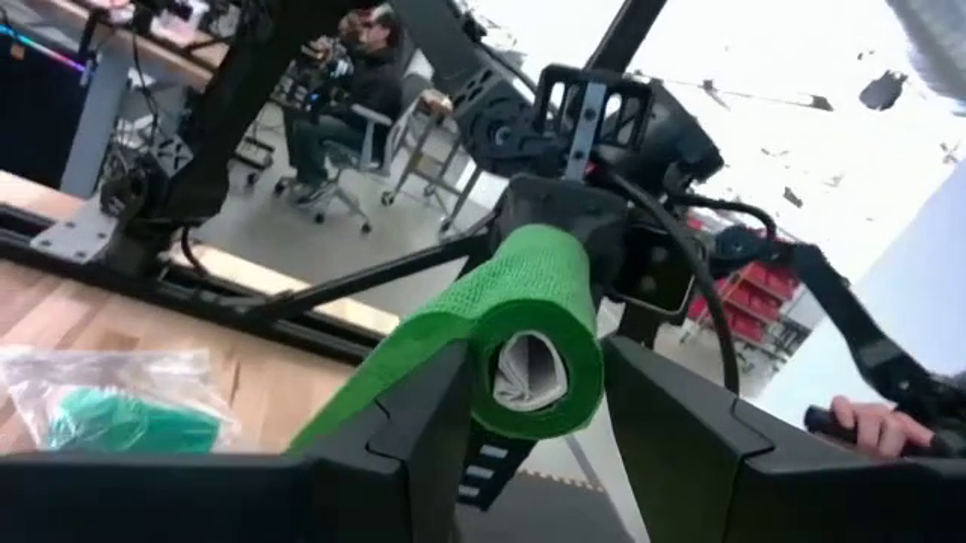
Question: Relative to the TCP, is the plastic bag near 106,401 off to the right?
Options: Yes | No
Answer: No

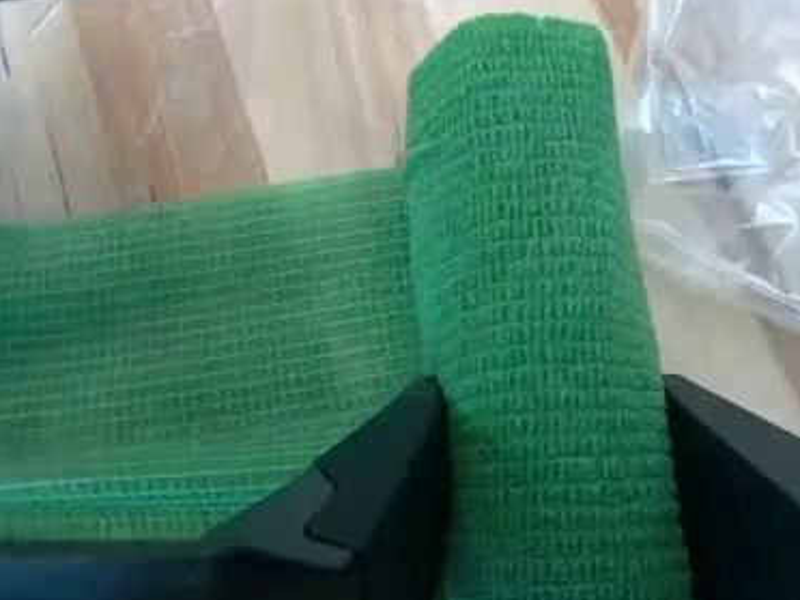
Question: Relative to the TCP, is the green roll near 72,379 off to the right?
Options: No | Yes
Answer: No

